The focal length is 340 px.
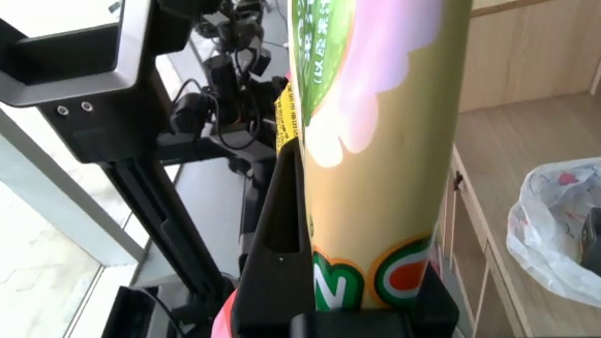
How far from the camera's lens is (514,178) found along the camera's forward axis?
27.53 inches

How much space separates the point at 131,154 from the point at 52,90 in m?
0.076

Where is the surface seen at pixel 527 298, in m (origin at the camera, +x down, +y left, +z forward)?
(0.205, -0.358, 0.542)

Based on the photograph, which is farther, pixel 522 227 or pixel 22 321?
pixel 22 321

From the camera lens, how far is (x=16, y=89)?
0.782 ft

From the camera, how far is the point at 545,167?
24.13 inches

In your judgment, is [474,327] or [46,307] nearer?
[474,327]

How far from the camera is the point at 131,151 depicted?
0.937 feet

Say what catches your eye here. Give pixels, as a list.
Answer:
- tall canister (383, 137)

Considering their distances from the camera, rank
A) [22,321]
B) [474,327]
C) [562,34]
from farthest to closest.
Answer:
1. [22,321]
2. [474,327]
3. [562,34]

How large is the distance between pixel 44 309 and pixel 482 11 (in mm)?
2249

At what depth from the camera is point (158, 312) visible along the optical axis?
55.6 centimetres

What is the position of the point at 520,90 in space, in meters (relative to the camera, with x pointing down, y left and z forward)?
(-0.189, -0.531, 0.825)

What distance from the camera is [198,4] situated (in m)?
0.195

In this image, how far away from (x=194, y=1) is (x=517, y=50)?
31.62 inches

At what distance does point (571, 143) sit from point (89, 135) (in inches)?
34.06

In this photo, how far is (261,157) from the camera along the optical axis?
2.342 feet

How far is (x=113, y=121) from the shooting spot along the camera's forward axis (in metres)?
0.261
